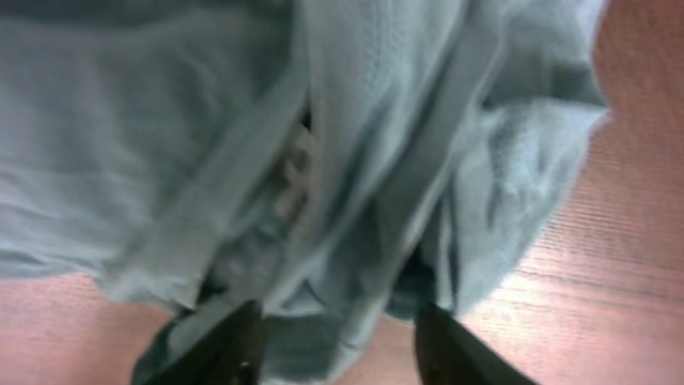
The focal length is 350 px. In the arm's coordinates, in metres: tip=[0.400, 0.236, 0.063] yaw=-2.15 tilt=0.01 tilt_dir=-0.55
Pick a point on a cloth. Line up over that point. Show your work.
Cloth: at (355, 217)
Spot straight below the gripper: (338, 286)
Gap right in the picture: about 0.004 m
Gap up in the picture: about 0.025 m
Picture right, in the arm's axes = (cos(yaw), sin(yaw)) = (cos(-2.15), sin(-2.15)) = (-0.547, -0.837)
Picture up, in the arm's axes = (-sin(yaw), cos(yaw)) = (0.837, -0.547)
Move = gap right * picture right + gap up * picture up = 0.004 * (-0.547, -0.837) + 0.025 * (0.837, -0.547) = (0.019, -0.017) m
New position = tip + move = (0.400, 0.236) + (0.019, -0.017) = (0.419, 0.219) m
Distance to move = sqrt(0.019^2 + (-0.017)^2) = 0.025 m
Lined up already (within 0.02 m)? 0.025 >= 0.02, so no
